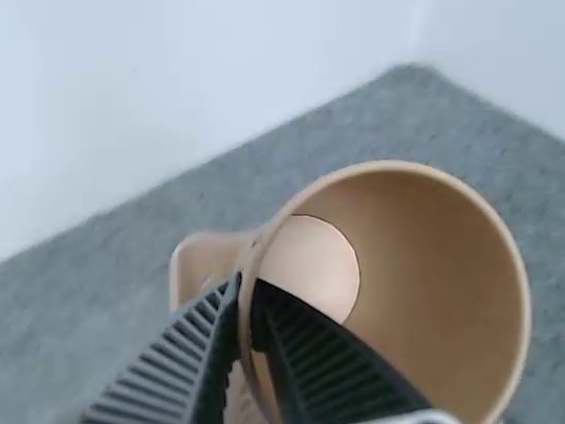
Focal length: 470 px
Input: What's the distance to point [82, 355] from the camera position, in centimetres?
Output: 37.3
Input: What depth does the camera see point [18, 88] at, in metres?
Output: 0.365
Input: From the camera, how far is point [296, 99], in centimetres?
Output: 58.7
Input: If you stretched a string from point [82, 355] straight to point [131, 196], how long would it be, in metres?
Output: 0.179
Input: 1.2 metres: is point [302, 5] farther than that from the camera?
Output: nope
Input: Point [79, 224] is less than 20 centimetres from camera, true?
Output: nope
